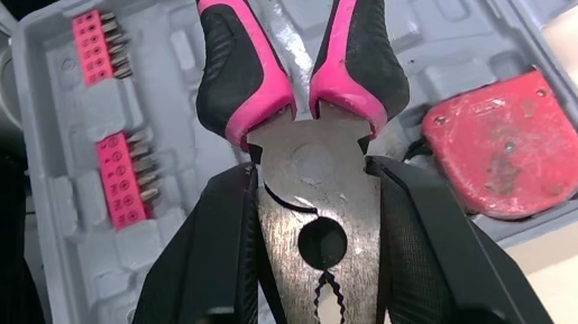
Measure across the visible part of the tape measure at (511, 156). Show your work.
Physical size: about 5.8 cm
Edge pixels: (478, 89), (539, 212)
Size in the image = sqrt((539 - 478)^2 + (212 - 89)^2) = 137 px
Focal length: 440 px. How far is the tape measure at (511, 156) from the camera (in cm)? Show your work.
Distance = focal length * physical size / size in the image = 440 * 5.8 / 137 = 18.6 cm
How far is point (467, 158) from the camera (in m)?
0.19
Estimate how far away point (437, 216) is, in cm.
6.8
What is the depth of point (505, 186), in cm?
17.9
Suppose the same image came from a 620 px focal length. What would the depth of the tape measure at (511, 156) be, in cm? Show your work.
Distance = focal length * physical size / size in the image = 620 * 5.8 / 137 = 26.2 cm
